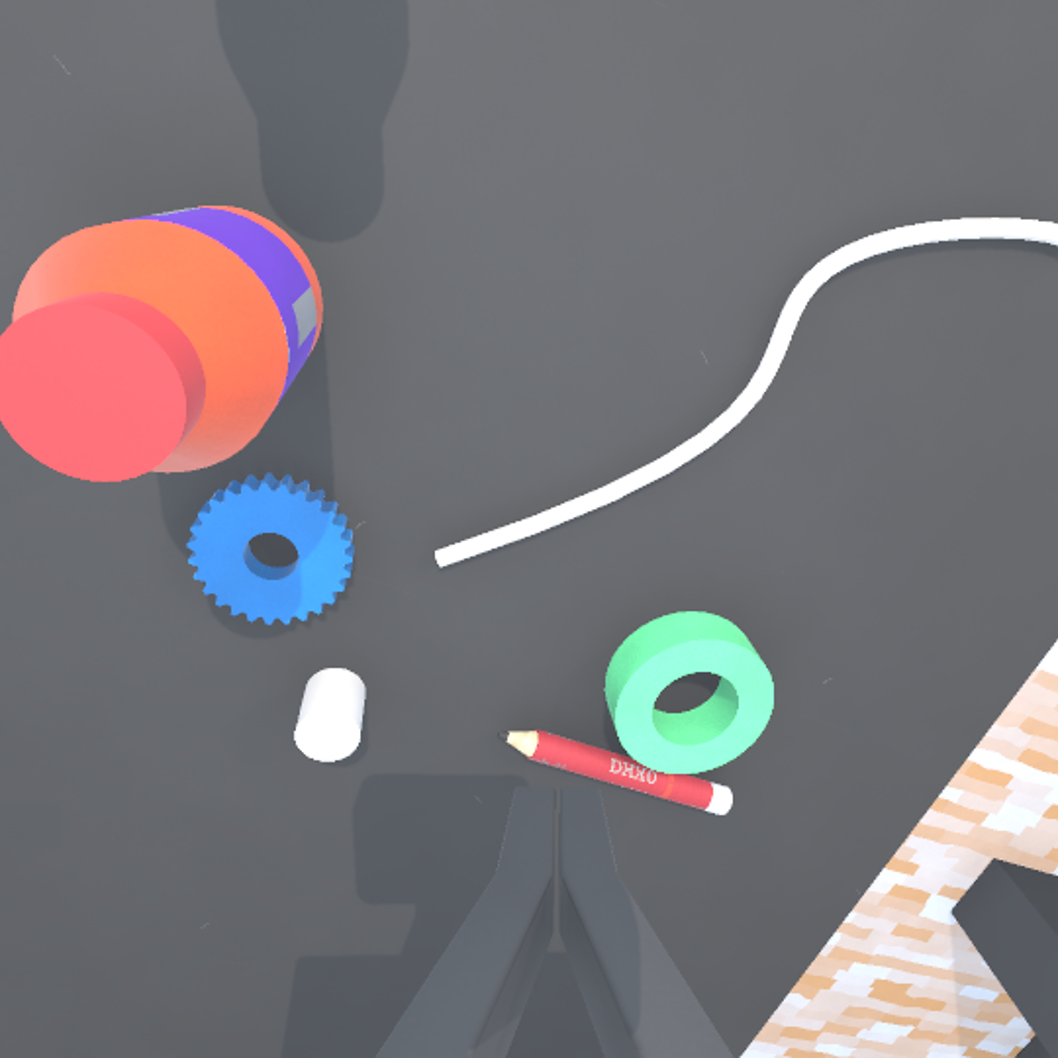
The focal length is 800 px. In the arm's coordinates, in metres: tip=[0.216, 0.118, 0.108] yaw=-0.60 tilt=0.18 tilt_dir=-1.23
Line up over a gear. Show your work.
Gear: at (255, 578)
Spot straight below the gripper: (506, 553)
Error right in the image ~ -0.080 m
Error up in the image ~ 0.000 m
Image right, in the arm's axes = (cos(yaw), sin(yaw)) = (cos(-0.60), sin(-0.60)) = (0.825, -0.565)
Image up, in the arm's axes = (-sin(yaw), cos(yaw)) = (0.565, 0.825)
Move = error right * image right + error up * image up = -0.080 * (0.825, -0.565) + 0.000 * (0.565, 0.825) = (-0.066, 0.045) m
Goal = tip + move = (0.216, 0.118) + (-0.066, 0.045) = (0.150, 0.163) m
Distance to move = sqrt((-0.066)**2 + 0.045**2) = 0.080 m
Lined up before moving (within 0.02 m)? 0.080 >= 0.02, so no
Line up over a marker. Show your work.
Marker: at (620, 770)
Spot straight below the gripper: (506, 553)
Error right in the image ~ 0.041 m
Error up in the image ~ -0.088 m
Image right, in the arm's axes = (cos(yaw), sin(yaw)) = (cos(-0.60), sin(-0.60)) = (0.825, -0.565)
Image up, in the arm's axes = (-sin(yaw), cos(yaw)) = (0.565, 0.825)
Move = error right * image right + error up * image up = 0.041 * (0.825, -0.565) + (-0.088) * (0.565, 0.825) = (-0.016, -0.096) m
Goal = tip + move = (0.216, 0.118) + (-0.016, -0.096) = (0.200, 0.022) m
Distance to move = sqrt((-0.016)**2 + (-0.096)**2) = 0.097 m
Lined up before moving (within 0.02 m)? 0.097 >= 0.02, so no
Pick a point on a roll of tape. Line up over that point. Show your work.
Roll of tape: at (704, 723)
Spot straight below the gripper: (506, 553)
Error right in the image ~ 0.072 m
Error up in the image ~ -0.070 m
Image right, in the arm's axes = (cos(yaw), sin(yaw)) = (cos(-0.60), sin(-0.60)) = (0.825, -0.565)
Image up, in the arm's axes = (-sin(yaw), cos(yaw)) = (0.565, 0.825)
Move = error right * image right + error up * image up = 0.072 * (0.825, -0.565) + (-0.070) * (0.565, 0.825) = (0.020, -0.098) m
Goal = tip + move = (0.216, 0.118) + (0.020, -0.098) = (0.236, 0.020) m
Distance to move = sqrt(0.020**2 + (-0.098)**2) = 0.100 m
Lined up before moving (within 0.02 m)? 0.100 >= 0.02, so no
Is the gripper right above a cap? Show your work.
Cap: at (332, 716)
Spot straight below the gripper: (506, 553)
Error right in the image ~ -0.059 m
Error up in the image ~ -0.043 m
Image right, in the arm's axes = (cos(yaw), sin(yaw)) = (cos(-0.60), sin(-0.60)) = (0.825, -0.565)
Image up, in the arm's axes = (-sin(yaw), cos(yaw)) = (0.565, 0.825)
Move = error right * image right + error up * image up = -0.059 * (0.825, -0.565) + (-0.043) * (0.565, 0.825) = (-0.073, -0.002) m
Goal = tip + move = (0.216, 0.118) + (-0.073, -0.002) = (0.143, 0.116) m
Distance to move = sqrt((-0.073)**2 + (-0.002)**2) = 0.073 m
Lined up (within 0.02 m)? 0.073 >= 0.02, so no
